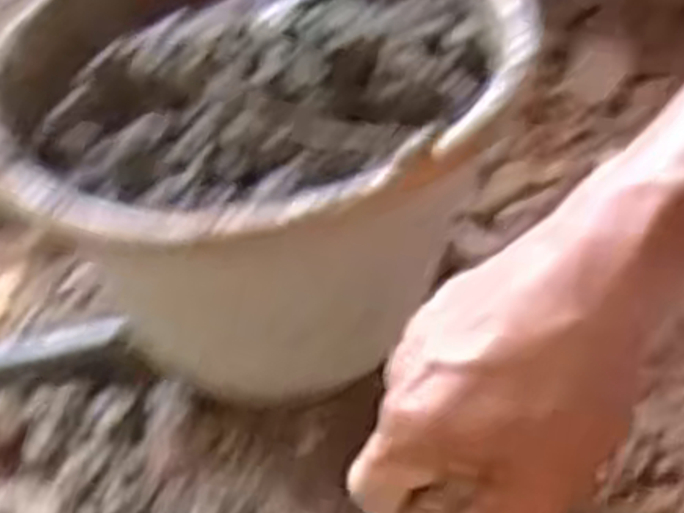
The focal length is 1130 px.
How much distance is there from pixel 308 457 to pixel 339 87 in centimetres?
23.5

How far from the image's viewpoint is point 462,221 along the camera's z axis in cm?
76.7

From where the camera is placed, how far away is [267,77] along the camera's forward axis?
0.561 metres

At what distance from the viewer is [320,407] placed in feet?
2.240

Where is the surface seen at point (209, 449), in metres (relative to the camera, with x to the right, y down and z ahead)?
(-0.079, 0.114, 0.667)

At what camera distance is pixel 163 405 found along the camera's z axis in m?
0.663

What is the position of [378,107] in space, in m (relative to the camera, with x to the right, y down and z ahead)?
(0.018, -0.077, 0.580)

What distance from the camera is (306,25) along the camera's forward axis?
0.595 metres

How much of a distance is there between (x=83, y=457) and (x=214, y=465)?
0.249 ft

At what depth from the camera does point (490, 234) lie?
0.760 metres

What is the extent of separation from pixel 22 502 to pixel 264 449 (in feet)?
0.471

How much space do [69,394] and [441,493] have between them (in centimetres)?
35.5

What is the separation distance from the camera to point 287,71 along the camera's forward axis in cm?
56.4

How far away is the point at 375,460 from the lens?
0.371 m

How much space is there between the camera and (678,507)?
0.618 meters

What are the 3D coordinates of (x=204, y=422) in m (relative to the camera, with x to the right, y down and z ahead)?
(-0.082, 0.099, 0.669)

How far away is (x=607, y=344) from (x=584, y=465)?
38 millimetres

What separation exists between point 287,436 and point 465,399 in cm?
34.6
